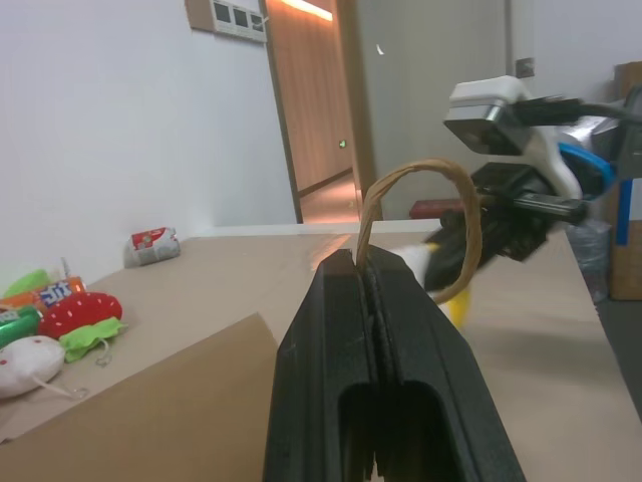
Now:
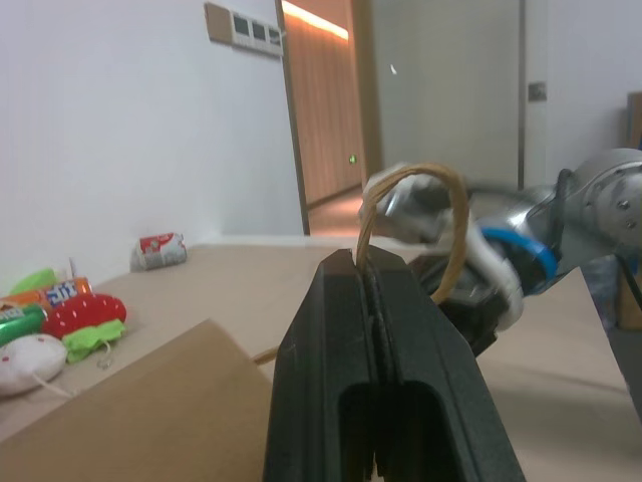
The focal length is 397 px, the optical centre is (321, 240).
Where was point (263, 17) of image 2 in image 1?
[244, 3]
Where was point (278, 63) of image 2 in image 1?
[262, 49]
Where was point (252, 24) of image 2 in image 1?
[233, 10]
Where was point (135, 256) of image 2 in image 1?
[128, 252]
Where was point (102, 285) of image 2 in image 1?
[96, 283]
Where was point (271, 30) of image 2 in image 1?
[253, 15]
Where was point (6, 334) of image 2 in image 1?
[2, 337]
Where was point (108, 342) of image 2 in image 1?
[106, 340]
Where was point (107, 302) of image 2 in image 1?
[102, 300]
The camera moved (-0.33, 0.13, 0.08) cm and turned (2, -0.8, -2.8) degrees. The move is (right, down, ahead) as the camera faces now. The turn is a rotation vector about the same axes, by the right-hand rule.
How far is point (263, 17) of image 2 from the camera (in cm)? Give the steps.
In image 1: (244, 3)
Lens distortion: small
Corrected for the turn = (244, 3) rotated by (-2, 0.8, 2.8) degrees = (262, 19)
Parallax in y = 19 − 17 = 2 px, too small to triangulate
Depth by eye ≈ 116.6 cm
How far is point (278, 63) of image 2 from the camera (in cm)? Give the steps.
In image 1: (262, 49)
Lens distortion: small
Corrected for the turn = (262, 49) rotated by (-2, 0.8, 2.8) degrees = (277, 64)
Parallax in x = 277 − 278 = -1 px, too small to triangulate
Depth by eye ≈ 123.3 cm
